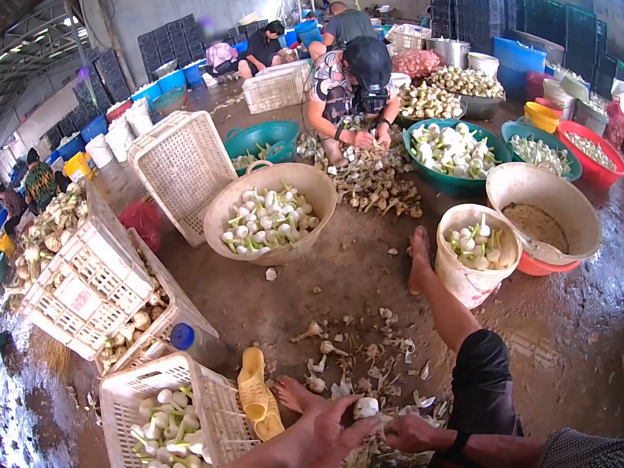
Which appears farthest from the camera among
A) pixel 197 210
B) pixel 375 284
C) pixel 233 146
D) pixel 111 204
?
pixel 111 204

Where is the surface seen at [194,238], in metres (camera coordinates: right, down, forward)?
(-0.570, 0.020, 1.199)

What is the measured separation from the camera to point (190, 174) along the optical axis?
1296mm

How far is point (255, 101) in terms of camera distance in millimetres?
2321

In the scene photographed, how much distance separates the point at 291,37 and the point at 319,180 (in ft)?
21.564

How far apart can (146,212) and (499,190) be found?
1.578 metres

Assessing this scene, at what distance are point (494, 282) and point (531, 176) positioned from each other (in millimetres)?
690

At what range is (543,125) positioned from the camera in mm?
1151

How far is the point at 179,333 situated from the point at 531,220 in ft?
4.531

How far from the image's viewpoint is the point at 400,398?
2.042ft

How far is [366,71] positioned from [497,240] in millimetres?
774

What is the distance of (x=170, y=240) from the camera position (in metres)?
1.397

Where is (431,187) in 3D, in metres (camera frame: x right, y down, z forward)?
(0.561, -0.220, 1.151)

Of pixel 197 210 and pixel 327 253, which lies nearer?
pixel 327 253

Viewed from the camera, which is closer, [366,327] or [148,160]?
[366,327]

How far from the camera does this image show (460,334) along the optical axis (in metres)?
0.549

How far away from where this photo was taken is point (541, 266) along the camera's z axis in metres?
0.673

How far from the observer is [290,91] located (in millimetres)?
2267

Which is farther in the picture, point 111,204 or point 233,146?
point 111,204

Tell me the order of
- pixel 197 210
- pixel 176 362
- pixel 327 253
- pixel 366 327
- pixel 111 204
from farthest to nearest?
pixel 111 204 > pixel 197 210 > pixel 327 253 > pixel 366 327 > pixel 176 362

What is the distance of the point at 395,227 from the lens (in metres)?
1.059

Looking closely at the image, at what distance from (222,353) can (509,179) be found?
1294 millimetres

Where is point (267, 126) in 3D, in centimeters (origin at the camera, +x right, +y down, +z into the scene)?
(-30.6, -72.9, 168.0)
